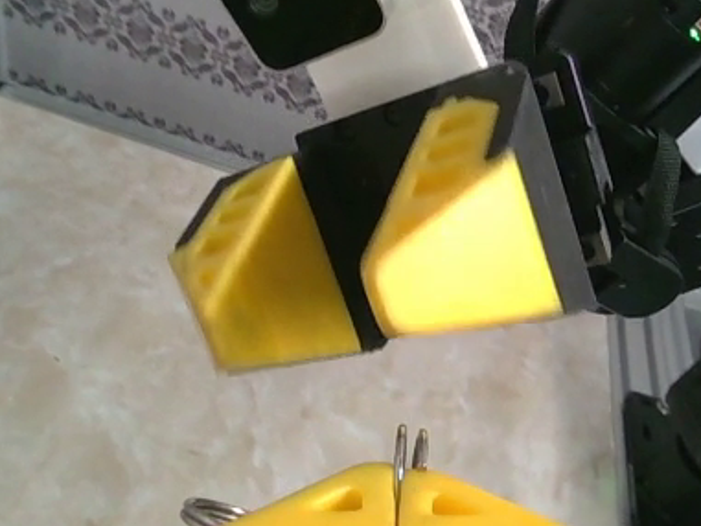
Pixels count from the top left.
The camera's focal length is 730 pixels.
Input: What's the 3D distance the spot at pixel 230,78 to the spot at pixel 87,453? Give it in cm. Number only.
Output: 43.7
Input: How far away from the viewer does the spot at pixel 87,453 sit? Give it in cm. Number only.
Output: 50.0
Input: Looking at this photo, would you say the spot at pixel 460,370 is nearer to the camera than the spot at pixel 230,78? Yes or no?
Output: Yes
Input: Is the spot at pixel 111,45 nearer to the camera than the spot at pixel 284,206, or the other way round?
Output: spot at pixel 284,206
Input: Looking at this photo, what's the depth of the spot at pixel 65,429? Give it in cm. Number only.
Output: 50.9
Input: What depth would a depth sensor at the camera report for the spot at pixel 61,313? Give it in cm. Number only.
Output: 57.8
